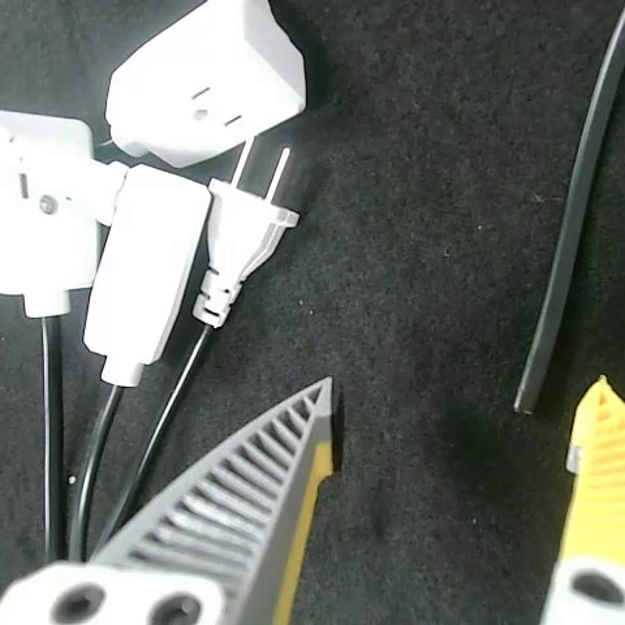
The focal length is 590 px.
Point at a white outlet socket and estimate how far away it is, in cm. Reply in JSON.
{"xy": [208, 81], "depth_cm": 15.4}
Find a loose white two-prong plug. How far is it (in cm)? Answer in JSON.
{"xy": [241, 233], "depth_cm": 16.2}
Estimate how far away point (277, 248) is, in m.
0.170
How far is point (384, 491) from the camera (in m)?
0.149
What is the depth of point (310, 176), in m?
0.169
